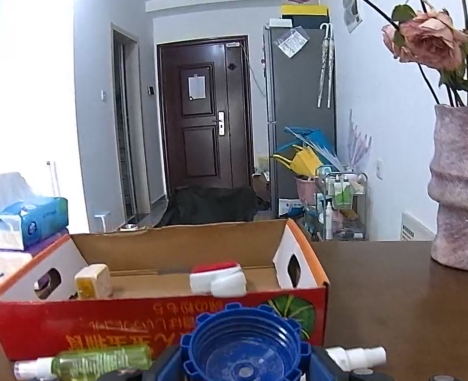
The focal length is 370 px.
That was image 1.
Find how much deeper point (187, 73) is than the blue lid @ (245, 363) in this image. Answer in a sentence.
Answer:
Point (187, 73) sits deeper in the scene than the blue lid @ (245, 363), by 457 cm.
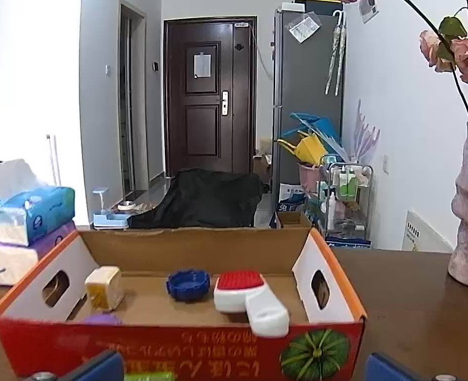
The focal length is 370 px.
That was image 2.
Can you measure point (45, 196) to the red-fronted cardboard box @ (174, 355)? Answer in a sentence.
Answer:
The direct distance between point (45, 196) and the red-fronted cardboard box @ (174, 355) works out to 35 cm.
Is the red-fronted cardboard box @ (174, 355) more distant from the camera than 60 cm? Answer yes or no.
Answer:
No.
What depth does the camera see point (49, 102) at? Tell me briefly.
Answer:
Point (49, 102) sits 260 cm from the camera.
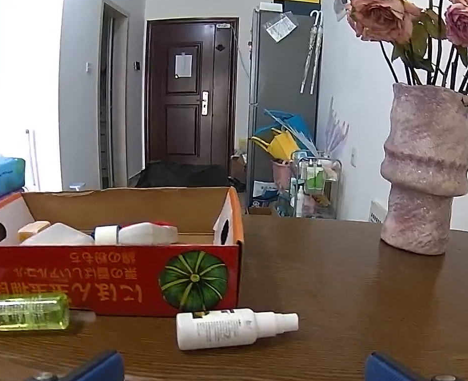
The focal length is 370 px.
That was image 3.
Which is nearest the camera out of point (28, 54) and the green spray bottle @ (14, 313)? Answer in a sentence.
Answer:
Of point (28, 54) and the green spray bottle @ (14, 313), the camera is closer to the green spray bottle @ (14, 313).
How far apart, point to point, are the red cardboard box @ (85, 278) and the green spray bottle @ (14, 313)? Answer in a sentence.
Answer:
The red cardboard box @ (85, 278) and the green spray bottle @ (14, 313) sit about 7 cm from each other.
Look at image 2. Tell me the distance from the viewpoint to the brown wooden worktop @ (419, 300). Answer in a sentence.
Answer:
The range from the camera to the brown wooden worktop @ (419, 300) is 44 cm.
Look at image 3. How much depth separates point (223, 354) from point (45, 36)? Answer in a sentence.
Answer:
Point (45, 36) is more remote from the camera than point (223, 354) by 221 cm.
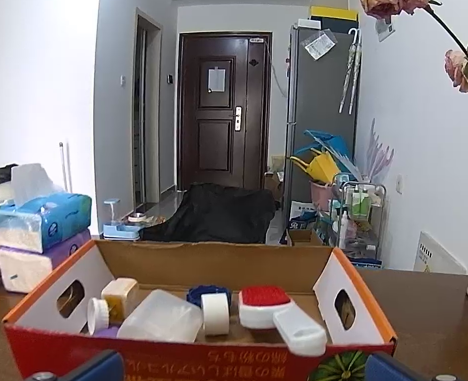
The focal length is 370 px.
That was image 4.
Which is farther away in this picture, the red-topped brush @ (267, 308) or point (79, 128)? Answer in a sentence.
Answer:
In terms of distance to the camera, between the red-topped brush @ (267, 308) and point (79, 128) the larger belongs to point (79, 128).
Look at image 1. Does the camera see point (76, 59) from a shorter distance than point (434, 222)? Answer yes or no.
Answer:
No.
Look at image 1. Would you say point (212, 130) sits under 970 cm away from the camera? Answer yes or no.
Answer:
Yes.
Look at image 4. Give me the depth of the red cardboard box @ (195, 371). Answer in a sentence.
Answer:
The photo places the red cardboard box @ (195, 371) at a depth of 26 cm.
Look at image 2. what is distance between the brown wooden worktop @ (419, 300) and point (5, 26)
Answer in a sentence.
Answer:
The distance separating the brown wooden worktop @ (419, 300) and point (5, 26) is roughly 334 cm.
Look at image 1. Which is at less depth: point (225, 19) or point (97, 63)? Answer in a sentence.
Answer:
When point (225, 19) and point (97, 63) are compared by distance to the camera, the closer is point (97, 63).
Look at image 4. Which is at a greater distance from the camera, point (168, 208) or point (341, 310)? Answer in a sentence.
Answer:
Out of point (168, 208) and point (341, 310), the one further from the camera is point (168, 208).
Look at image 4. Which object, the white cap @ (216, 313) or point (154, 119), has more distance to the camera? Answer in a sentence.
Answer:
Between point (154, 119) and the white cap @ (216, 313), the one that lies farther from the camera is point (154, 119).
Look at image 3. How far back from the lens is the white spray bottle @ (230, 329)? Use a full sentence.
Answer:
The distance from the camera to the white spray bottle @ (230, 329) comes out to 27 cm.
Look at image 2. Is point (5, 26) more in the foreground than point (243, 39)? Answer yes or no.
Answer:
Yes.
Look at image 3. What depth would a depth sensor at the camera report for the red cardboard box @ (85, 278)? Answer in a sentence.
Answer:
The red cardboard box @ (85, 278) appears at a camera distance of 30 cm.
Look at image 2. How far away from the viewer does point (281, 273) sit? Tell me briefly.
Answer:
Measured from the camera, point (281, 273) is 50 cm away.
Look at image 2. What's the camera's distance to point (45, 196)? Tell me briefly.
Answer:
The distance between the lens and point (45, 196) is 50 cm.
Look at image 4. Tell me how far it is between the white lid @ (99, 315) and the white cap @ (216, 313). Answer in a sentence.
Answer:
From the white lid @ (99, 315) to the white cap @ (216, 313) it is 13 cm.
